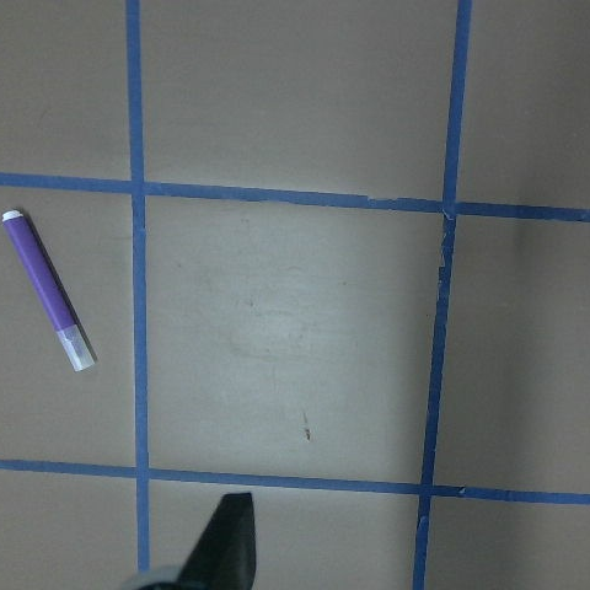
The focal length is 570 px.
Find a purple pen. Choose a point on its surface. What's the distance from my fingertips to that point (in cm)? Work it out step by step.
Where the fingertips would meet: at (424, 501), depth ≈ 16.0 cm
Purple pen: at (47, 290), depth ≈ 44.4 cm
Forward = object depth - fingertip depth = 44.4 - 16.0 = 28.4 cm
Right of the fingertips ≈ -27.2 cm
Down from the fingertips ≈ -6.3 cm
Straight-line distance = sqrt(forward^2 + right^2 + down^2) = sqrt(28.4^2 + (-27.2)^2 + (-6.3)^2) = 39.8 cm
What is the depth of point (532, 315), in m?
0.456
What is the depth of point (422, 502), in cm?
48.9
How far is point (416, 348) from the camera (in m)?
0.462
